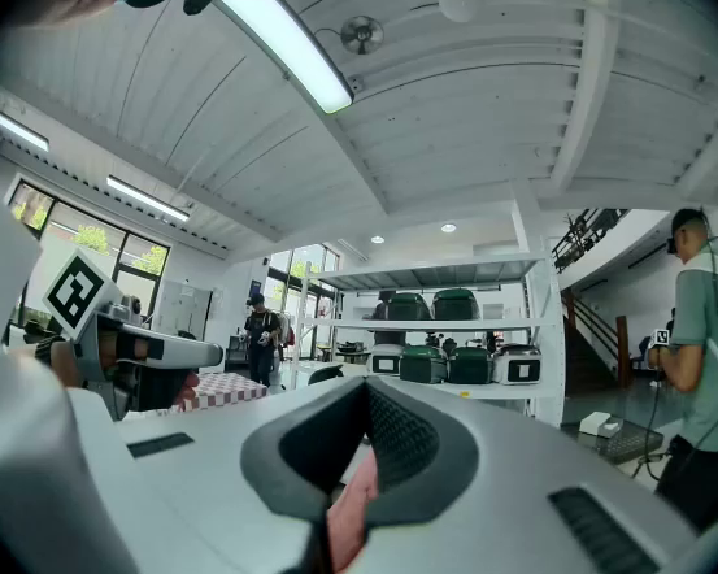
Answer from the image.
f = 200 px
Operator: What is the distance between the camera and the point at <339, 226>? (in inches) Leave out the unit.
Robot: 100
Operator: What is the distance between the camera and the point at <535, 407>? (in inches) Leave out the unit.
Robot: 43
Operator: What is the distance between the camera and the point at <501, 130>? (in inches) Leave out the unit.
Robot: 43
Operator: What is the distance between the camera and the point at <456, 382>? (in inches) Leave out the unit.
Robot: 46
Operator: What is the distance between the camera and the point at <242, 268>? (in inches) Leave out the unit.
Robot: 175
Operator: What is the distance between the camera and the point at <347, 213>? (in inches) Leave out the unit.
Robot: 100
